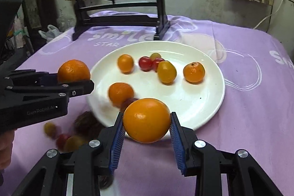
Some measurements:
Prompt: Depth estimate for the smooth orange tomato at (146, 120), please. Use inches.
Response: approximately 4.0 in

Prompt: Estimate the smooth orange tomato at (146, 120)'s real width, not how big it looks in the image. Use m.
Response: approximately 0.037 m

